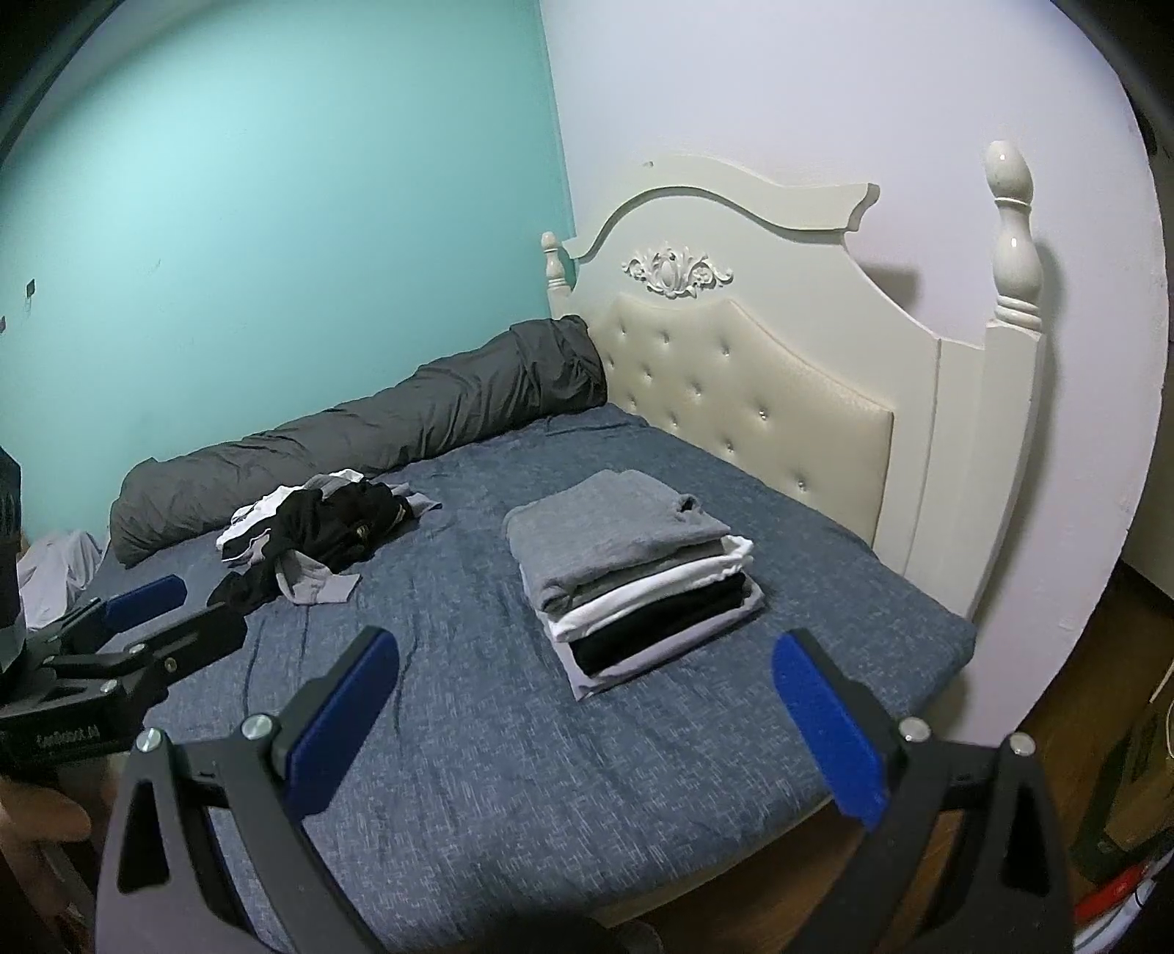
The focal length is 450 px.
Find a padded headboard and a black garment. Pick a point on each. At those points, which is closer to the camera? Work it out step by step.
Padded headboard: at (735, 323), depth ≈ 64.5 cm
Black garment: at (658, 621), depth ≈ 46.6 cm
Depths: 46.6 < 64.5
Answer: black garment
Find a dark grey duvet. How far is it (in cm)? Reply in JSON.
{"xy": [491, 793], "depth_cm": 37.2}
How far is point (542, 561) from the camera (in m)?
0.467
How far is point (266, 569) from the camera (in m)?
0.674
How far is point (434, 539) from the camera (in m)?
0.795
